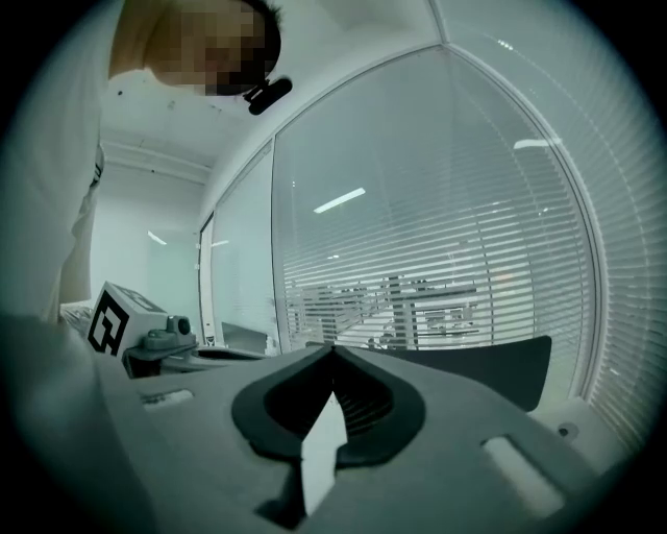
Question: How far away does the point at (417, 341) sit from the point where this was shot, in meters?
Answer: 0.401 meters.

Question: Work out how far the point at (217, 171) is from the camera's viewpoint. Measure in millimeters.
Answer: 1679 millimeters.

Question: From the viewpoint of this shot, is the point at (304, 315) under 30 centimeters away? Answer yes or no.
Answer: No.

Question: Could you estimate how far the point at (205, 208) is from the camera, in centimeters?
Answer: 176.2 centimeters.

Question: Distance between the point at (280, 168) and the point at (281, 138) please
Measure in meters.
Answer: 0.297 meters.

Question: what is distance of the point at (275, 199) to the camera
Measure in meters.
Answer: 0.821 meters.

